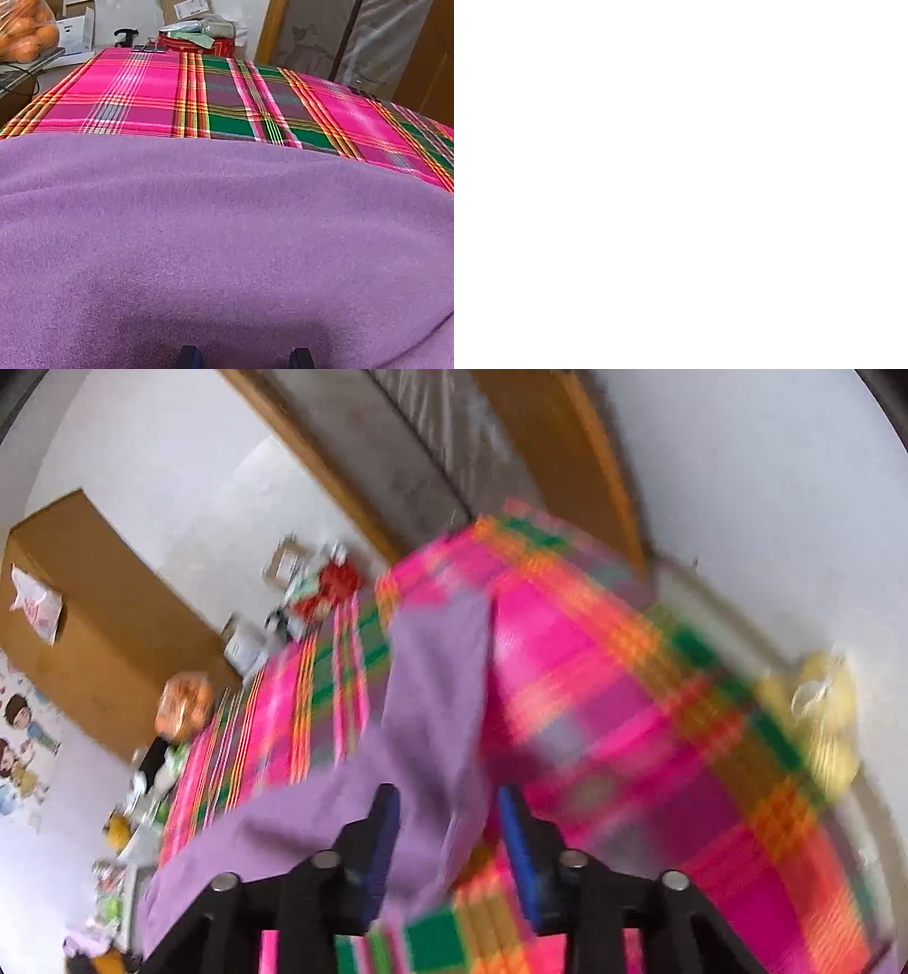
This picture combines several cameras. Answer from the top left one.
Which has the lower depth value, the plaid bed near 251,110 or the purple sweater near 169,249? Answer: The purple sweater
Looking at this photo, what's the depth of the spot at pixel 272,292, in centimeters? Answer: Approximately 14.4 centimeters
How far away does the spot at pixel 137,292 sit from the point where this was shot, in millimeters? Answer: Approximately 133 millimeters
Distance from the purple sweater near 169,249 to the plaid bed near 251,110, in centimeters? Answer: Approximately 20.9 centimeters
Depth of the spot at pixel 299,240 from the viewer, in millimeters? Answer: Approximately 169 millimeters
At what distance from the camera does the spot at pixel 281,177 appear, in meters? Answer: Approximately 0.195 meters
